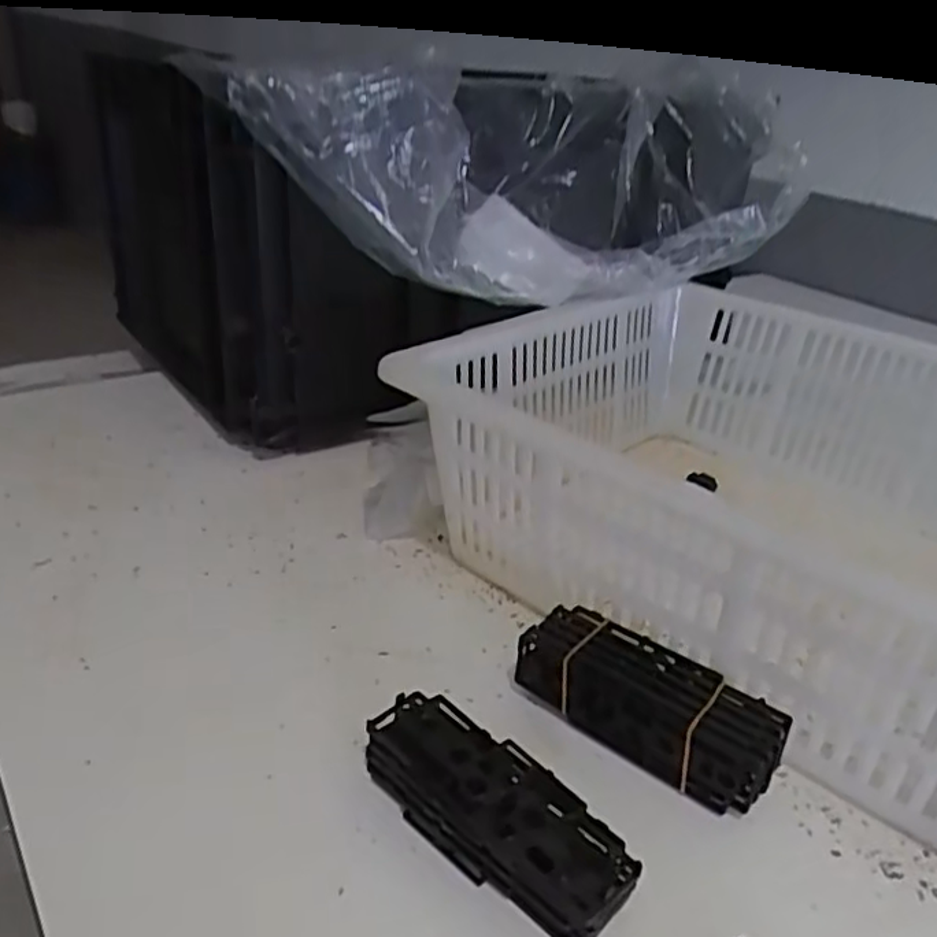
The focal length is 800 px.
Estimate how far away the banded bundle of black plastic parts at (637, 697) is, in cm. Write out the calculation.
Endpoints: (526, 629), (773, 776)
True span ≈ 14.6 cm
Span in pixels = √((773 - 526)² + (776 - 629)²) = 287 px
Distance from the camera = focal length × true span / span in pixels = 800 × 14.6 / 287 = 40.7 cm
